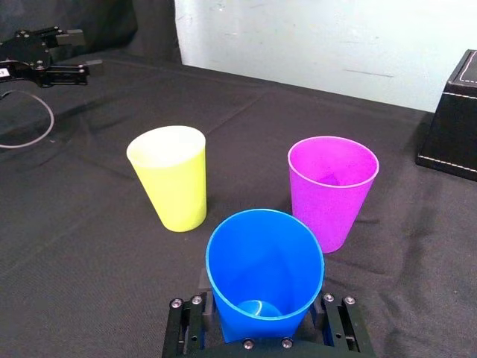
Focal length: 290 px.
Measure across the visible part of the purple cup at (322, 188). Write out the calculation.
Physical size: about 5.6 cm
Edge pixels: (290, 173), (360, 207)
Apparent size = sqrt((360 - 290)^2 + (207 - 173)^2) = 78 px
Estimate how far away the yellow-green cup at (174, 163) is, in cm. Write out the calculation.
Physical size: about 9.4 cm
Edge pixels: (156, 128), (203, 219)
Apparent size = sqrt((203 - 156)^2 + (219 - 128)^2) = 102 px
Depth = focal length * physical size / apparent size = 290 * 9.4 / 102 = 26.7 cm
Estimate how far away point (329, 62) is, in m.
0.754
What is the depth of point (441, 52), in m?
0.604
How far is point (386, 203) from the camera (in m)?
0.292
